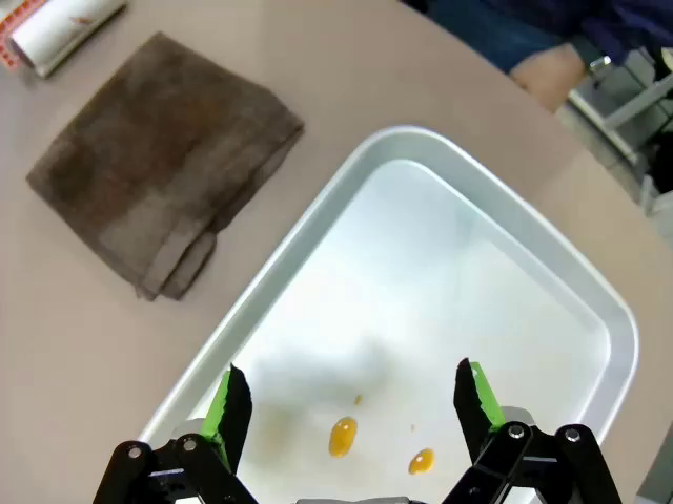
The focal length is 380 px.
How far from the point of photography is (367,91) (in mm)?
282

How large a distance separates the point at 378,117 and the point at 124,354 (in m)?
0.250

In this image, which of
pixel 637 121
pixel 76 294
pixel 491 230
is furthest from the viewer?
pixel 637 121

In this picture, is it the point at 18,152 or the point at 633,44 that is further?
the point at 633,44

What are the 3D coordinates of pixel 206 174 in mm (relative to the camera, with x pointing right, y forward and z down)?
(-86, 241, -56)

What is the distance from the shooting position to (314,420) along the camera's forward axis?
232mm

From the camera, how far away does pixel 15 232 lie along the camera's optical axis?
0.225 metres

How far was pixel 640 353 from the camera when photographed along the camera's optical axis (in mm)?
278

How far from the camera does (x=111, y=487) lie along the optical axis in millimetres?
72

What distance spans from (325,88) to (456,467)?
0.300 m

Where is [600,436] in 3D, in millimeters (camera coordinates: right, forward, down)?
(214, 234, 143)

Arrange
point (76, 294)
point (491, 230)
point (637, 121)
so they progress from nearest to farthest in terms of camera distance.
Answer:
1. point (76, 294)
2. point (491, 230)
3. point (637, 121)

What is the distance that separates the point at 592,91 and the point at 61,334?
215.5cm

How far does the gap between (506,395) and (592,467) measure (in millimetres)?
203

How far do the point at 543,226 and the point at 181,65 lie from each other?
0.305 m

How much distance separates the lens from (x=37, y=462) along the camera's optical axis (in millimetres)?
197

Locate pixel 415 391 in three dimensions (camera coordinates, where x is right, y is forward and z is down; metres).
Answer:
(0.053, 0.245, 0.089)

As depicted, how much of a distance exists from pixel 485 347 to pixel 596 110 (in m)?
1.845

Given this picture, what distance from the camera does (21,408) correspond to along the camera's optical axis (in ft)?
0.666

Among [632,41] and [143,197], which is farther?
[632,41]

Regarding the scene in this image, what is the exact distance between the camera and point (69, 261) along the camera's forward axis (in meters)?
0.229

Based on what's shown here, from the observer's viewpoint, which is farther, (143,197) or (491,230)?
(491,230)

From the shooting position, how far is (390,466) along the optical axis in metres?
0.233
